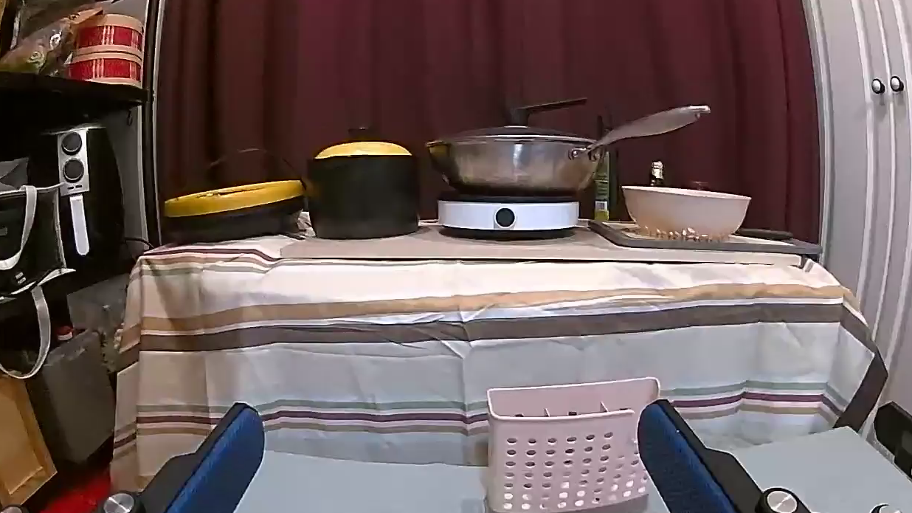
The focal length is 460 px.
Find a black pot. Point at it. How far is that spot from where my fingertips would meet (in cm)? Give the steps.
Where the fingertips would meet: pixel (450, 398), depth ≈ 13.1 cm
Black pot: pixel (362, 187), depth ≈ 76.9 cm
Ahead = object depth - fingertip depth = 76.9 - 13.1 = 63.8 cm
Right of the fingertips ≈ -15.3 cm
Down from the fingertips ≈ -19.5 cm
Total distance = √(ahead² + right² + down²) = √(63.8² + (-15.3)² + (-19.5)²) = 68.4 cm
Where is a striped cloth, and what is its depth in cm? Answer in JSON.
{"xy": [354, 357], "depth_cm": 64.1}
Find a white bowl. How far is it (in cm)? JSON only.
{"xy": [662, 210], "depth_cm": 66.2}
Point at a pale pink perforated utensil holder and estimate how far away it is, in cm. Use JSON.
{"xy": [563, 447], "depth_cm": 40.6}
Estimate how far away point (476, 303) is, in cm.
61.0
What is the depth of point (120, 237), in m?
0.85
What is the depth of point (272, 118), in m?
1.10
